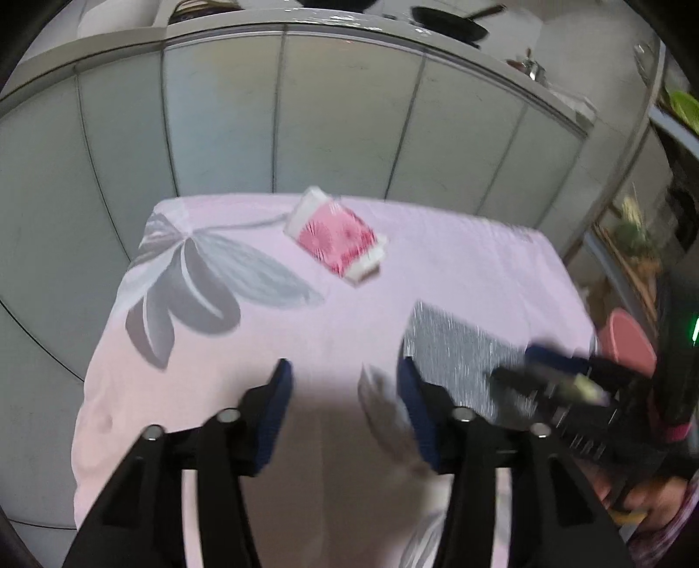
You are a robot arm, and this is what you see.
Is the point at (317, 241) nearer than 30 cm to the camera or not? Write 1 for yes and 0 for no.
1
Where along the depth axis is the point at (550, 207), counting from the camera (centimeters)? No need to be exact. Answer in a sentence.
The z-distance from the camera to the point at (550, 207) is 93 cm.
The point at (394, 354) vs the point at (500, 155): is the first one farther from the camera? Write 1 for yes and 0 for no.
0
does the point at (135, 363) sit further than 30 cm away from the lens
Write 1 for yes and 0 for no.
0
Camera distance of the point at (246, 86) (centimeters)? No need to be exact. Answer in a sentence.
From where the picture was taken, the point at (246, 86) is about 56 cm away.
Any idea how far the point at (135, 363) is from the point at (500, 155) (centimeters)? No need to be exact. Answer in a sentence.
The point at (135, 363) and the point at (500, 155) sit about 109 cm from each other.
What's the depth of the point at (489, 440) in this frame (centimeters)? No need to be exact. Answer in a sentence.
Relative to the camera, the point at (489, 440) sits at a depth of 6 cm.
